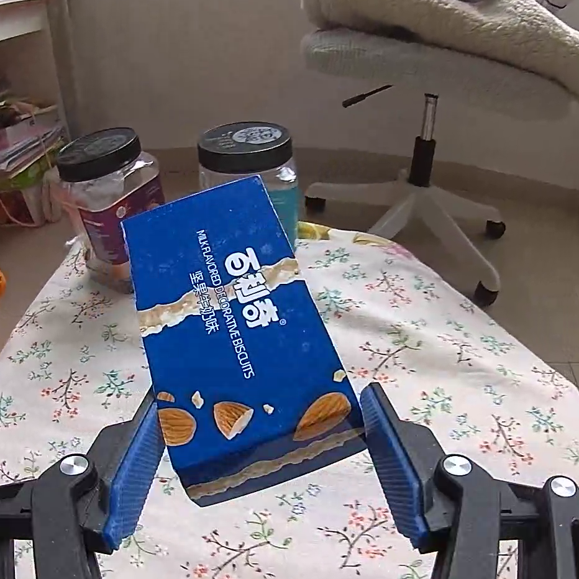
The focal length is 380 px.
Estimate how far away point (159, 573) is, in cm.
20.7
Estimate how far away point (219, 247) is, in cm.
12.4
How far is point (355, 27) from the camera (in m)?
0.50
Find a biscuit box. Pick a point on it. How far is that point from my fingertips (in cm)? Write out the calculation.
Where the fingertips would meet: pixel (271, 402), depth ≈ 12.9 cm
Biscuit box: pixel (249, 379), depth ≈ 10.5 cm
Forward = object depth - fingertip depth = 10.5 - 12.9 = -2.4 cm
Right of the fingertips ≈ -0.6 cm
Down from the fingertips ≈ -1.4 cm
Distance = sqrt(forward^2 + right^2 + down^2) = sqrt((-2.4)^2 + (-0.6)^2 + (-1.4)^2) = 2.8 cm
